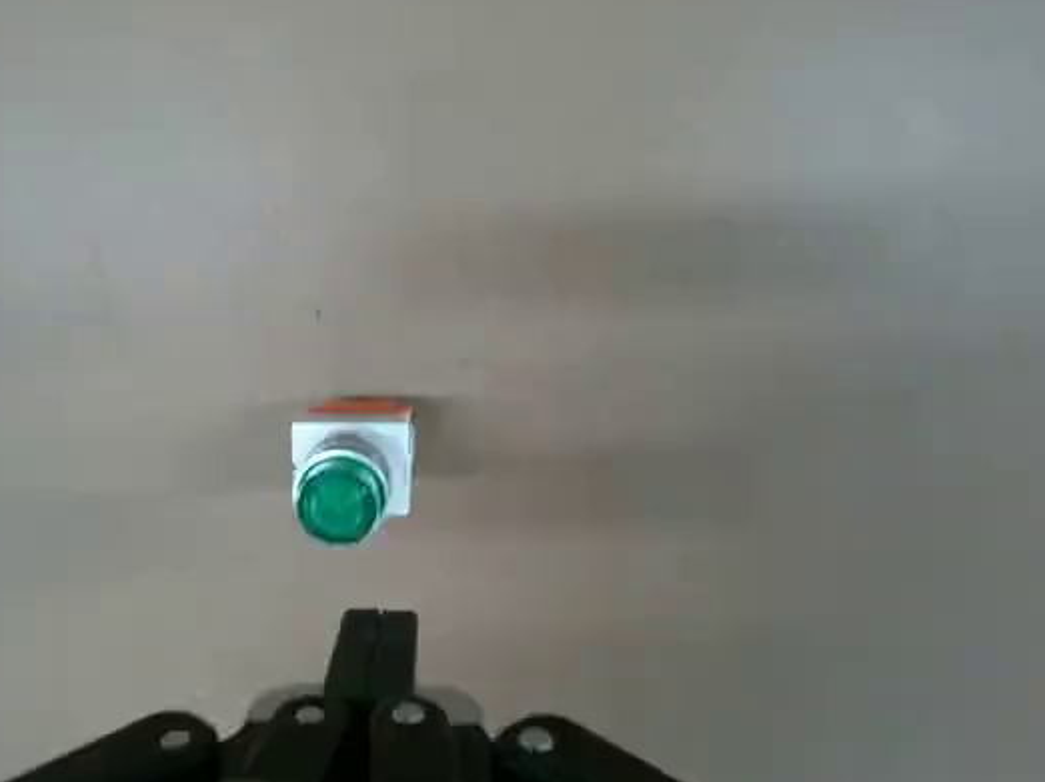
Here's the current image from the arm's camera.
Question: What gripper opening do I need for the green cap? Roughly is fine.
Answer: 25 millimetres

